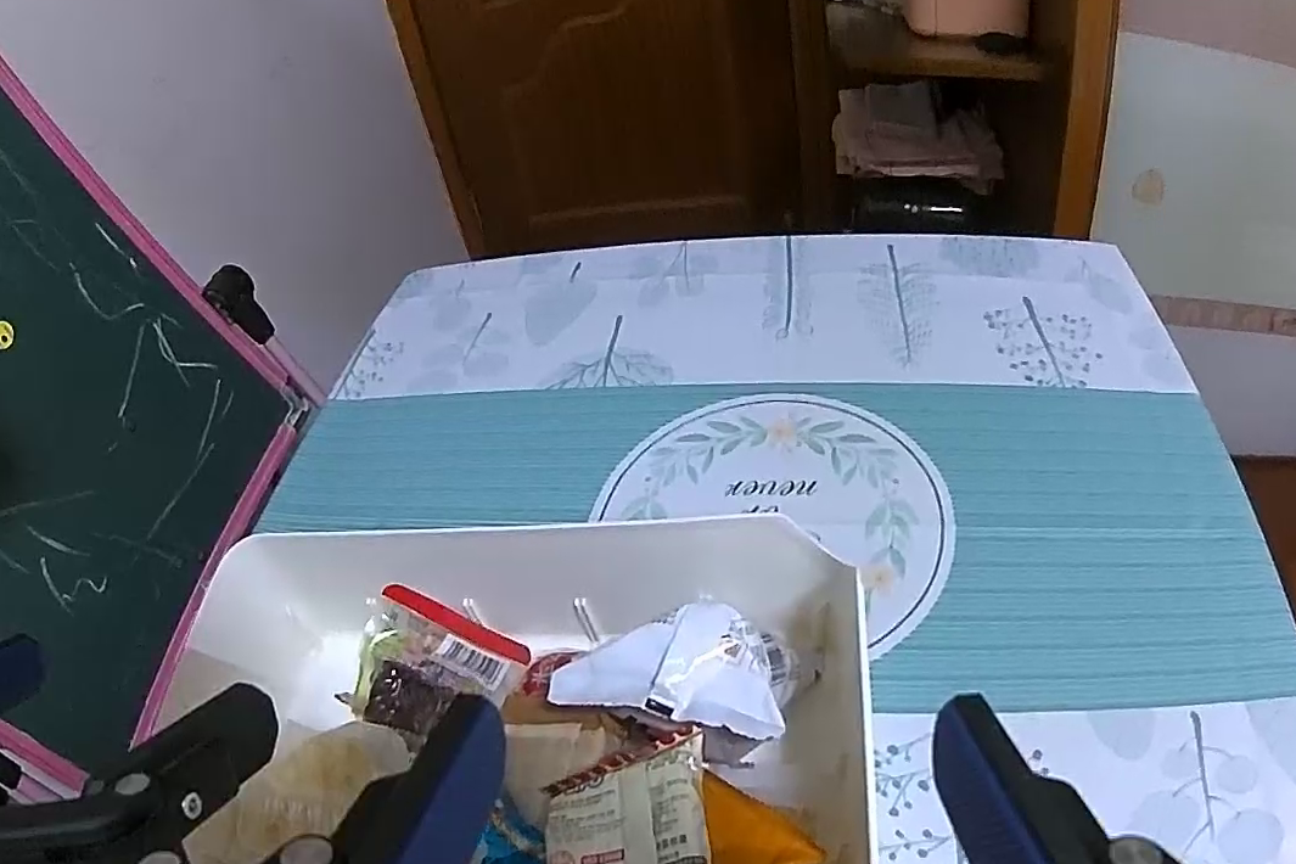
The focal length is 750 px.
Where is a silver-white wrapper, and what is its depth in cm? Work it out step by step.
Pixel: (693, 667)
Opposite edges: (664, 716), (684, 605)
Size in the image = √((684 - 664)² + (716 - 605)²) = 113 px
True size ≈ 4.2 cm
Depth = focal length · true size / size in the image = 750 · 4.2 / 113 = 27.9 cm
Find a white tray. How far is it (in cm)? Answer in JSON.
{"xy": [856, 766], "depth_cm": 23.6}
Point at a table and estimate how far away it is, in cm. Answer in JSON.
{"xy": [1081, 449], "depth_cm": 40.9}
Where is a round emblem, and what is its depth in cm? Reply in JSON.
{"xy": [778, 486], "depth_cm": 42.0}
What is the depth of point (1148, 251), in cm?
91.0
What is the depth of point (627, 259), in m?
0.603
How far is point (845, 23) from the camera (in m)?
0.958
